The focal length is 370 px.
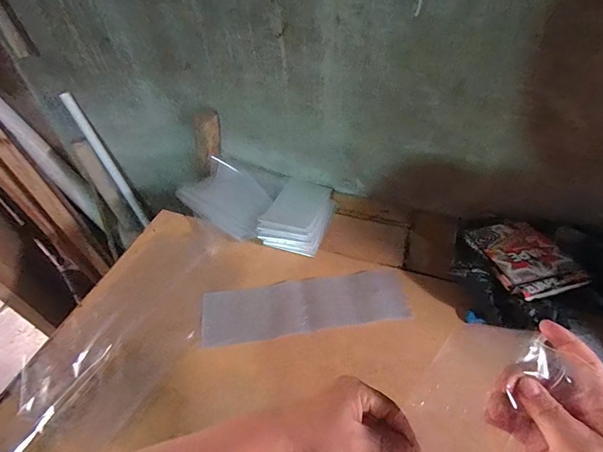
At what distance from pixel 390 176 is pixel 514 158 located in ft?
0.76

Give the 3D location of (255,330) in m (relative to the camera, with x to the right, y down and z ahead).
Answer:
(-0.078, 0.180, 0.640)

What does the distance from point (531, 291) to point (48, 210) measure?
4.801 ft

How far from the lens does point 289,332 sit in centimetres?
64.2

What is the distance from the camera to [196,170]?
1.01 m

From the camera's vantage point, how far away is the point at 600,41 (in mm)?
521

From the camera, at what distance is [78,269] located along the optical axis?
6.362 feet

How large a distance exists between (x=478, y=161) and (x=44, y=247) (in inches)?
77.31

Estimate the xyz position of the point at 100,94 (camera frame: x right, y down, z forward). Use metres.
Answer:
(-0.563, -0.367, 1.024)

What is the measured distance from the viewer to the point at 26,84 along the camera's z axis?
101.7 centimetres

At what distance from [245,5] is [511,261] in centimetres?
65.6

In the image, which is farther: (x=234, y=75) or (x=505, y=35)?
(x=234, y=75)

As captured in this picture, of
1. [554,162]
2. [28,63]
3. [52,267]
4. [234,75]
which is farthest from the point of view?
[52,267]

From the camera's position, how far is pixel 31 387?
570 mm

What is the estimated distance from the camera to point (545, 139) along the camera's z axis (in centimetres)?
64.3

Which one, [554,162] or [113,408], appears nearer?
[113,408]

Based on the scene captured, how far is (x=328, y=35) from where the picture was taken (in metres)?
0.65

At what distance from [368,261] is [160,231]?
0.45 m

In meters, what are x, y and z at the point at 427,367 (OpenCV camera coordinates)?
(0.199, 0.225, 0.595)

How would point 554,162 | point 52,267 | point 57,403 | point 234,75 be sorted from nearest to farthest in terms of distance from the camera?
point 57,403 < point 554,162 < point 234,75 < point 52,267

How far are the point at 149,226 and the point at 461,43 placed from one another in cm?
69.5

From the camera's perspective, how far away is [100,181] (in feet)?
4.02

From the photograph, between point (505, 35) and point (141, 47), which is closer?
point (505, 35)
